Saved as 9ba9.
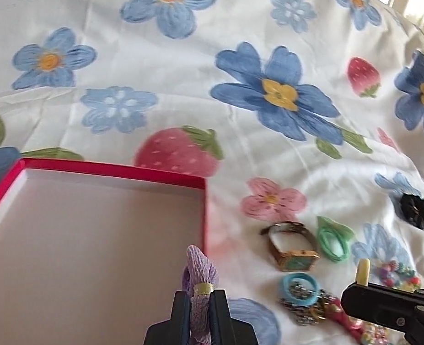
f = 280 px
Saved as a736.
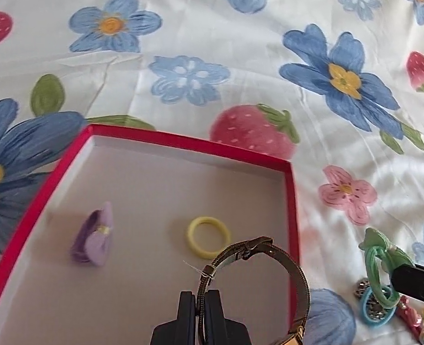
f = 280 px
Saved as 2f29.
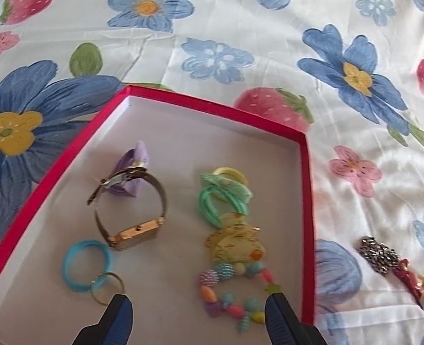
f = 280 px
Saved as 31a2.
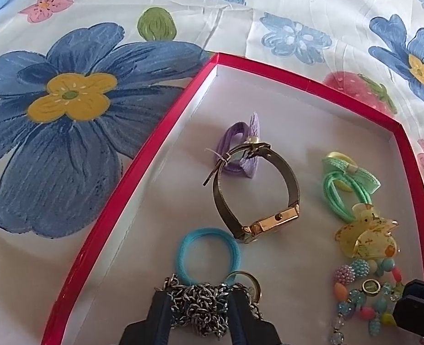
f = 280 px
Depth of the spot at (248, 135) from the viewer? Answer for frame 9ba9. Estimated at 0.412 m.
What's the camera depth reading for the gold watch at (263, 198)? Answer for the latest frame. Looks like 0.189 m.
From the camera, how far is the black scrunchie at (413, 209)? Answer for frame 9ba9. 0.365 m or so.
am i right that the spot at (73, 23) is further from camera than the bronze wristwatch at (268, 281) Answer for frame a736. yes
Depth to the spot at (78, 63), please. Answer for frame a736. It's roughly 0.348 m from the lens.
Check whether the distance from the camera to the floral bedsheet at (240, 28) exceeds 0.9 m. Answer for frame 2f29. no
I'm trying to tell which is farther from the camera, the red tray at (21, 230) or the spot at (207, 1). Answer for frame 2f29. The spot at (207, 1) is deeper.
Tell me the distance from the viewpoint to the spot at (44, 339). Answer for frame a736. Estimated at 0.143 m.
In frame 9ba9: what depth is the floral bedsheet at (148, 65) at The floral bedsheet at (148, 65) sits about 0.468 m away.
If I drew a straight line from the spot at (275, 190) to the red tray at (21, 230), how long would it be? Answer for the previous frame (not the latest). They're about 0.227 m apart.
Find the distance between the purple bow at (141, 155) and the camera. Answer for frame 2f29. Roughly 0.241 m.
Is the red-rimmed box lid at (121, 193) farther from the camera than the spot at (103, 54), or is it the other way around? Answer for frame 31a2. I'd go with the spot at (103, 54).
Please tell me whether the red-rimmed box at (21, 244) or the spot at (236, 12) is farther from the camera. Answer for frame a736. The spot at (236, 12) is the more distant one.
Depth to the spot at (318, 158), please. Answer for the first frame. The spot at (318, 158) sits about 0.416 m away.
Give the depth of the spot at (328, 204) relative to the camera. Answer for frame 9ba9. Around 0.337 m.
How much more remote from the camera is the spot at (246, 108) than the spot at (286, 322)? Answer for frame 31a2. I'd say 0.122 m.
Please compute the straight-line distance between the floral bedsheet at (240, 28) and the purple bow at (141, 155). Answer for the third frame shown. That's roughly 0.363 m.
